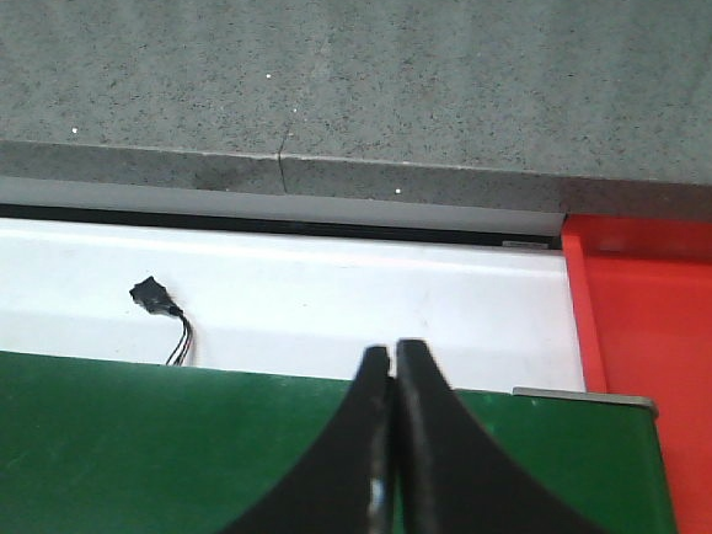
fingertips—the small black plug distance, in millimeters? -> 404 mm
